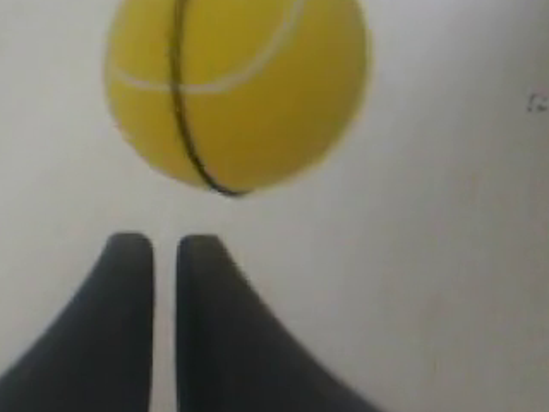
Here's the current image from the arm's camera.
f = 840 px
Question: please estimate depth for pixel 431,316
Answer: 31.6 cm

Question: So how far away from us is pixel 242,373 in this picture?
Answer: 8.2 cm

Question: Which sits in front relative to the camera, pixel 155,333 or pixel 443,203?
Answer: pixel 155,333

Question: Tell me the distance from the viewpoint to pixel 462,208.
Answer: 34.4 cm

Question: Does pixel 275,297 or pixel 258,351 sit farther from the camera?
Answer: pixel 275,297

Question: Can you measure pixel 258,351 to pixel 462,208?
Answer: 26.8 cm

